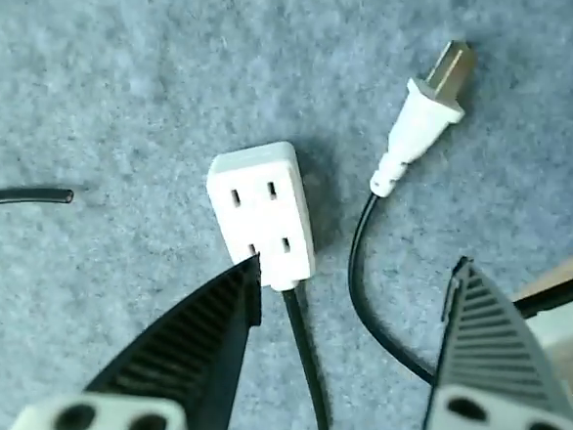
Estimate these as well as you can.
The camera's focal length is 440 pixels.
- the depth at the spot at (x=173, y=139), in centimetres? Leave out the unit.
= 15.5
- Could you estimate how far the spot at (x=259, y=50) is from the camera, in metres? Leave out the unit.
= 0.141
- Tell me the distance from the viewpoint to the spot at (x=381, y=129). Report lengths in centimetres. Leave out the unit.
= 15.1
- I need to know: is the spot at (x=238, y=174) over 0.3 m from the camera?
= no
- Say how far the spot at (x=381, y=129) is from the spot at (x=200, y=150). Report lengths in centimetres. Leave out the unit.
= 6.4
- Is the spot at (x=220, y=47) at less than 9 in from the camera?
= yes
